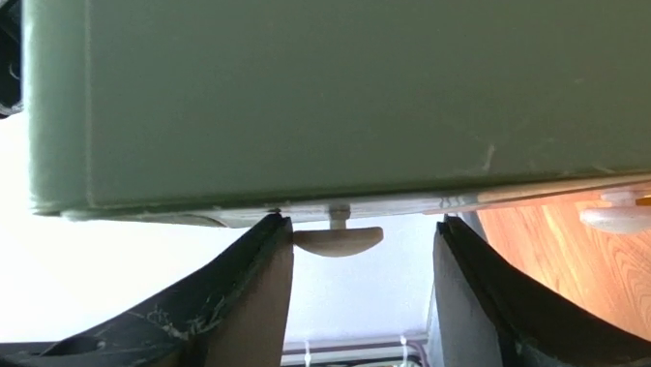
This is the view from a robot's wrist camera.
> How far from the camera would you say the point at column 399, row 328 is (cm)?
90.9 cm
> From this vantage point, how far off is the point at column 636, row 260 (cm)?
35.0 cm
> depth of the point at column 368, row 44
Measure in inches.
2.3 in
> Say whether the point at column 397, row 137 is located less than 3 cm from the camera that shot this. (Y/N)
N
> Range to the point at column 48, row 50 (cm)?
5.7 cm
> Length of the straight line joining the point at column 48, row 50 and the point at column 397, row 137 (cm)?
3.3 cm
